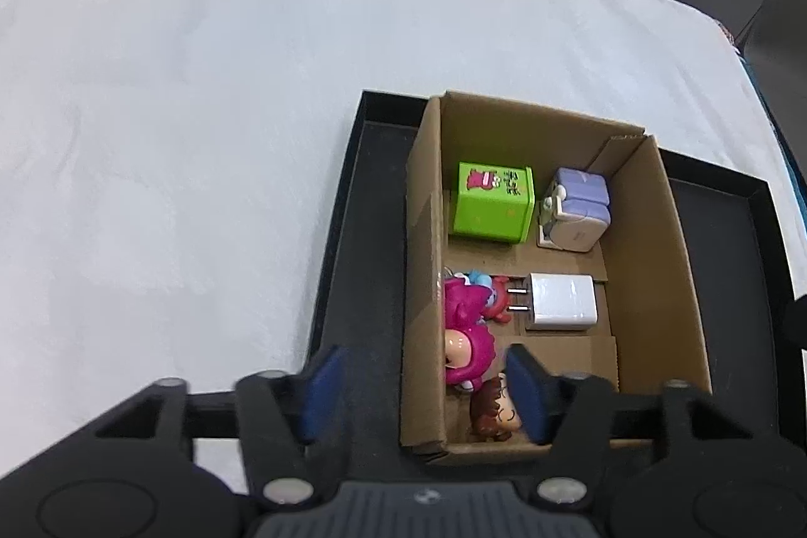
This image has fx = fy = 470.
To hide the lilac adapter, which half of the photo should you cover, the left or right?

right

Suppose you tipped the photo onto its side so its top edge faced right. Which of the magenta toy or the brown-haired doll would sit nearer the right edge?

the magenta toy

